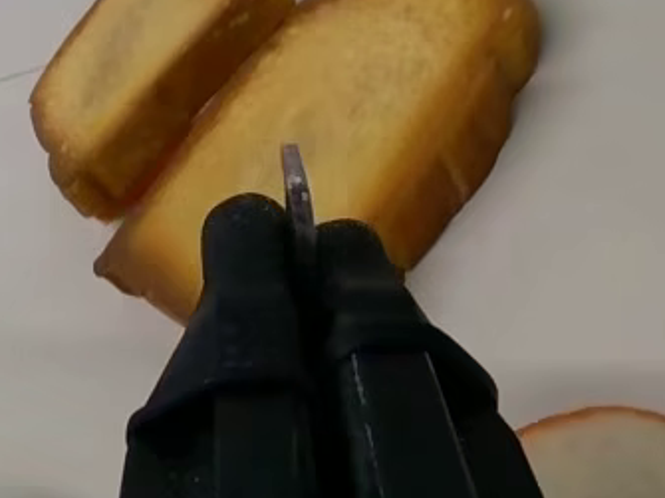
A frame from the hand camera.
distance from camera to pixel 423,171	19.8 cm
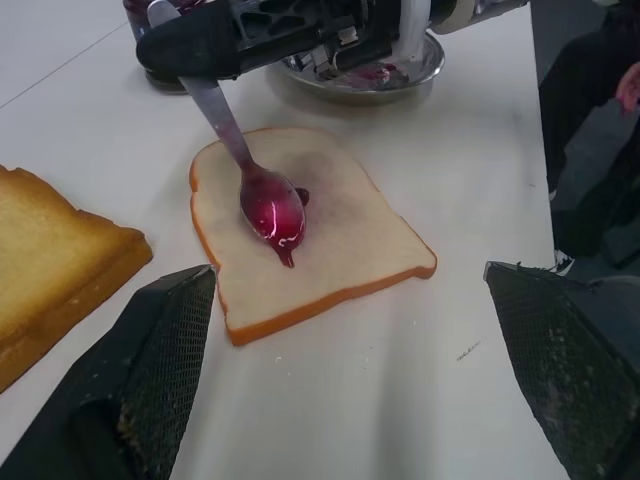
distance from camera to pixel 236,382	16.6 cm
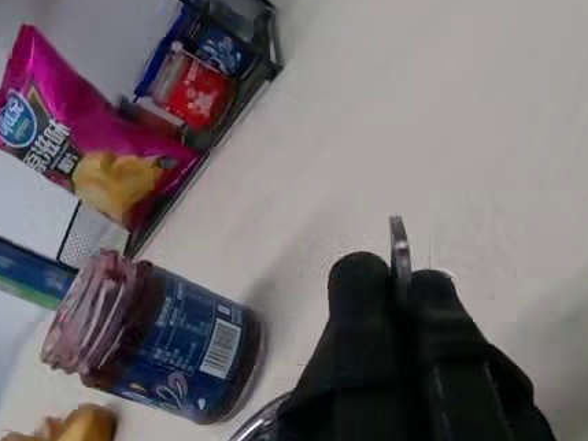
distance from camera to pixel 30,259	66.3 cm
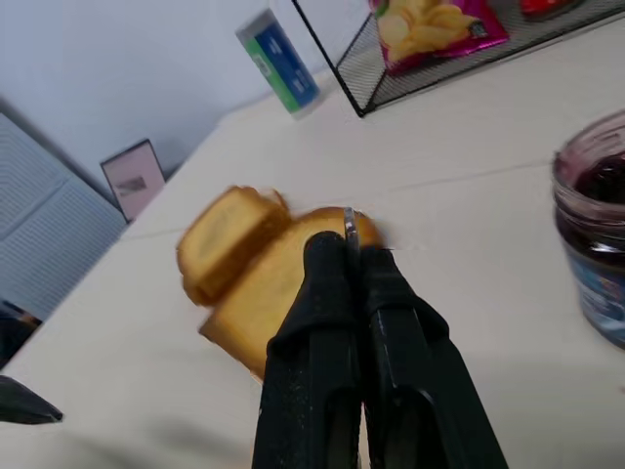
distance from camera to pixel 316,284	7.4 cm
